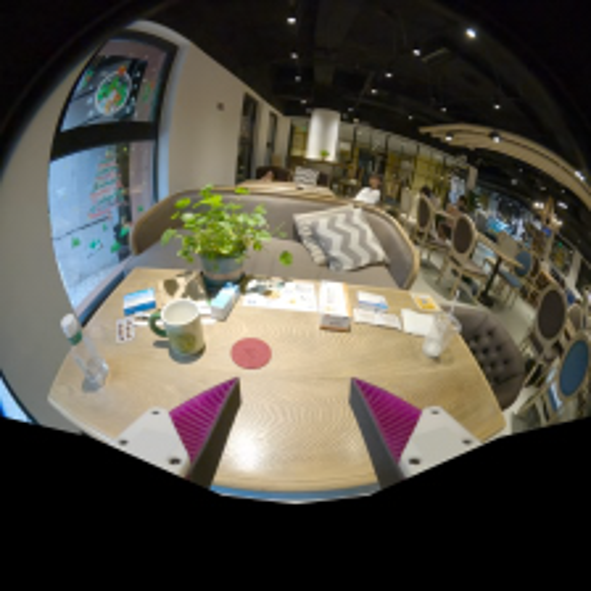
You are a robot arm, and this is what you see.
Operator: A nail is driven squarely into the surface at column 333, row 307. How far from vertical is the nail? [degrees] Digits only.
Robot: 4
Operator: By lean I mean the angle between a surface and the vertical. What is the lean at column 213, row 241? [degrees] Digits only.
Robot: 25
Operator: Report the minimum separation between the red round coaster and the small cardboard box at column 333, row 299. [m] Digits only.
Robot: 0.144
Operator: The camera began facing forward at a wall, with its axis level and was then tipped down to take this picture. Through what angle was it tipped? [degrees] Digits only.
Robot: 34
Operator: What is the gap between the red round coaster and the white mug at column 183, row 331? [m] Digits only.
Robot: 0.064
